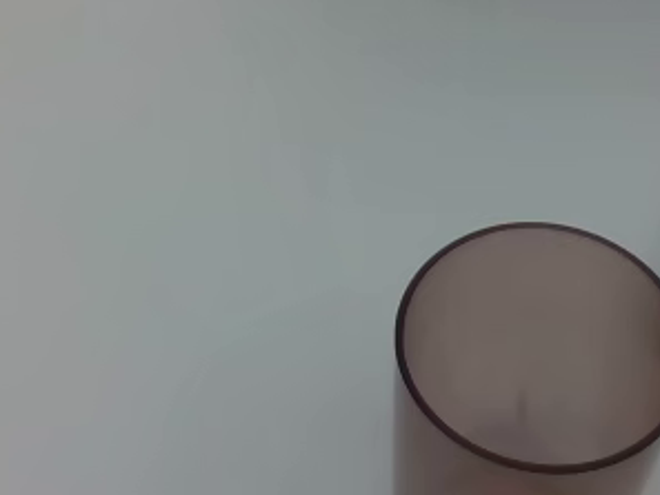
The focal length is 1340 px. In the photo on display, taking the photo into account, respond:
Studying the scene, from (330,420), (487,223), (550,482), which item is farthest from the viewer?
(487,223)

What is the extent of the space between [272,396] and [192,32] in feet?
0.51

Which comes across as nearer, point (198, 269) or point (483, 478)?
point (483, 478)

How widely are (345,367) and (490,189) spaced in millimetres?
85

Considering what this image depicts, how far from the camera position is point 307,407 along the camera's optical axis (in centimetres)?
39.8

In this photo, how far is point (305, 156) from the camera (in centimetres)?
45.7

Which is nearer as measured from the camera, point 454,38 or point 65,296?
point 65,296

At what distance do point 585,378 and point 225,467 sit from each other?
10.9 centimetres

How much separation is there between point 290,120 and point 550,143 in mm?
90

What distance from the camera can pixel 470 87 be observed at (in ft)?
1.56

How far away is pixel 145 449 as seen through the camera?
39.0 centimetres

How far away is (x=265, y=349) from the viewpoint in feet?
1.35

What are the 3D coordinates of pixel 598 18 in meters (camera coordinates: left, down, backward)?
(-0.099, -0.084, -0.496)

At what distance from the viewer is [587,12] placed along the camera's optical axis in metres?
0.50

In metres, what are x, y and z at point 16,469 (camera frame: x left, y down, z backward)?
(0.089, 0.063, -0.387)

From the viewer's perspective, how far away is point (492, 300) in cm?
33.3

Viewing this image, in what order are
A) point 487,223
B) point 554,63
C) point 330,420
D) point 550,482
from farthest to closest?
point 554,63 > point 487,223 > point 330,420 > point 550,482

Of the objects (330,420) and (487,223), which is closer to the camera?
(330,420)

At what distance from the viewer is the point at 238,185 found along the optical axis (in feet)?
1.47

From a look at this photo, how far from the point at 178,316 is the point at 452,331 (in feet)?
0.37

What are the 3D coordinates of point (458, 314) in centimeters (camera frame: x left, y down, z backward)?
(-3.2, 1.6, -33.1)

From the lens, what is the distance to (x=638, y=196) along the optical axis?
1.461ft

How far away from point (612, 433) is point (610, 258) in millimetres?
49
